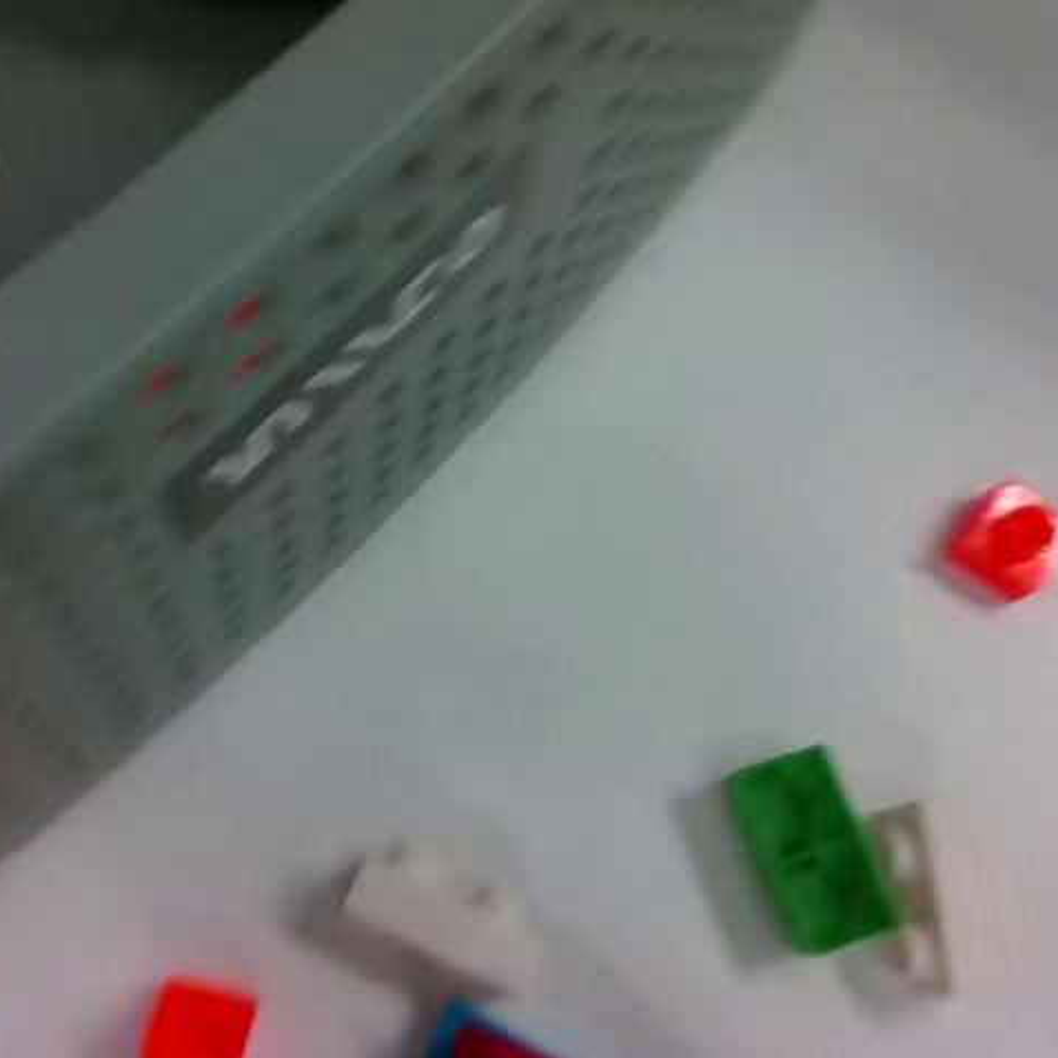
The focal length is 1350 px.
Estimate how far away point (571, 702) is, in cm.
24.3
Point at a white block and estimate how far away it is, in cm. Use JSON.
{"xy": [435, 914], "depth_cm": 21.8}
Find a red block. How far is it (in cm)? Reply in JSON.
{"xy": [1005, 537], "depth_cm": 24.7}
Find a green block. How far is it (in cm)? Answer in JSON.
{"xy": [810, 841], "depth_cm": 22.8}
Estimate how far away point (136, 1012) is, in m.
0.22
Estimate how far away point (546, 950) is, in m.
0.23
